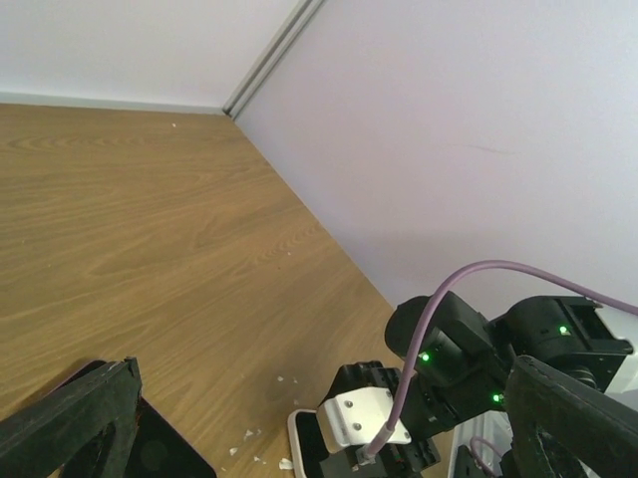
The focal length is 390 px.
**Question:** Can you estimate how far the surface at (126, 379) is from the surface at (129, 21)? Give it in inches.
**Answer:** around 21.2 inches

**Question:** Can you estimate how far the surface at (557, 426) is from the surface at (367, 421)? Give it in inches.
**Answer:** around 11.7 inches

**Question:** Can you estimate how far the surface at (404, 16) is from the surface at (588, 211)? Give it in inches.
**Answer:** around 17.7 inches

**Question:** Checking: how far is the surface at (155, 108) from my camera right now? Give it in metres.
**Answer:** around 0.647 metres

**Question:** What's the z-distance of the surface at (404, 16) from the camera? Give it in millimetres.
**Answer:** around 664 millimetres

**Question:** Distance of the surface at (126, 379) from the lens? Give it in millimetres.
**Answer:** around 91 millimetres

